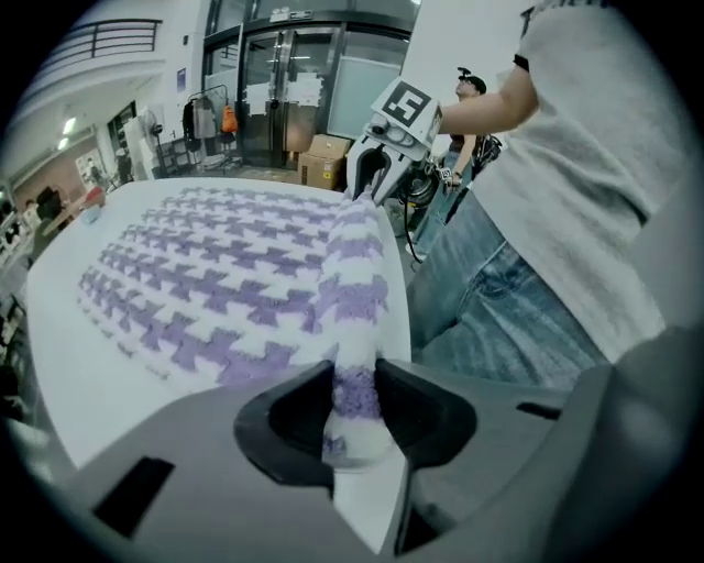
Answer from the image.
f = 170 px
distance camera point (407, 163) 0.206 m.
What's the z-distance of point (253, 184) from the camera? 0.257 m.
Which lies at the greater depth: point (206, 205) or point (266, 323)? Point (206, 205).
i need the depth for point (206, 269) 0.129 m.
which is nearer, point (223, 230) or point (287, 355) Point (287, 355).
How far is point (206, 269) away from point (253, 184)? 0.220 m.
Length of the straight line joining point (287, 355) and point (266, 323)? 0.029 m.
